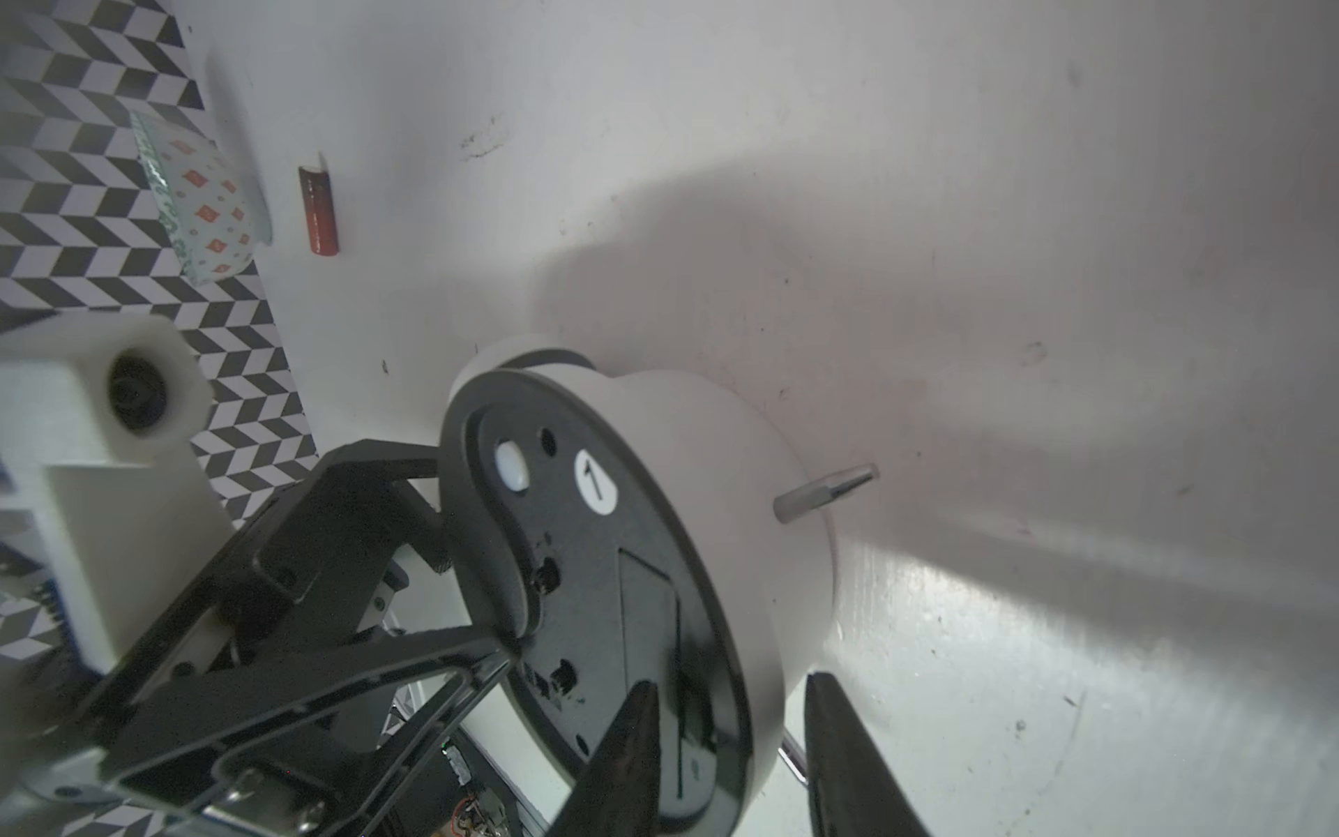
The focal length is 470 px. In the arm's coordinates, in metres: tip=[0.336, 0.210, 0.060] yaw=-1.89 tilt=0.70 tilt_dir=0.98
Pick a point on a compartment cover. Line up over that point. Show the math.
Compartment cover: at (649, 631)
Where the gripper would land: (703, 703)
Offset right in the image ≈ -0.011 m
Offset up in the image ≈ 0.013 m
Image right, in the arm's axes = (cos(yaw), sin(yaw)) = (cos(-1.89), sin(-1.89)) = (-0.314, -0.949)
Image up, in the arm's axes = (-sin(yaw), cos(yaw)) = (0.949, -0.314)
Move = offset right * image right + offset up * image up = -0.011 * (-0.314, -0.949) + 0.013 * (0.949, -0.314) = (0.016, 0.006) m
Target = tip + move = (0.336, 0.210) + (0.016, 0.006) = (0.352, 0.216) m
Distance to move = sqrt(0.016^2 + 0.006^2) = 0.017 m
Lined up to begin with (within 0.02 m)? 0.017 < 0.02, so yes
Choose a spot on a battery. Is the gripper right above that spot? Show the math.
Battery: at (318, 210)
Where the gripper would land: (703, 703)
Offset right in the image ≈ -0.342 m
Offset up in the image ≈ 0.118 m
Image right, in the arm's axes = (cos(yaw), sin(yaw)) = (cos(-1.89), sin(-1.89)) = (-0.314, -0.949)
Image up, in the arm's axes = (-sin(yaw), cos(yaw)) = (0.949, -0.314)
Move = offset right * image right + offset up * image up = -0.342 * (-0.314, -0.949) + 0.118 * (0.949, -0.314) = (0.219, 0.288) m
Target = tip + move = (0.336, 0.210) + (0.219, 0.288) = (0.555, 0.498) m
Distance to move = sqrt(0.219^2 + 0.288^2) = 0.362 m
Lined up (within 0.02 m)? 0.362 >= 0.02, so no
